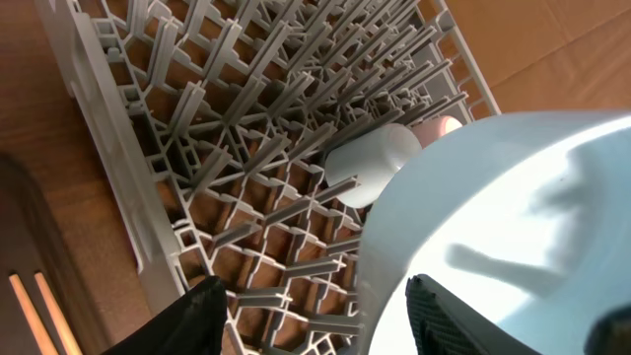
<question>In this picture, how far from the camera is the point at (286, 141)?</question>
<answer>The camera is 10.1 inches from the point at (286, 141).</answer>
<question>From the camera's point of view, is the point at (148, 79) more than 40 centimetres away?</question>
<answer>no</answer>
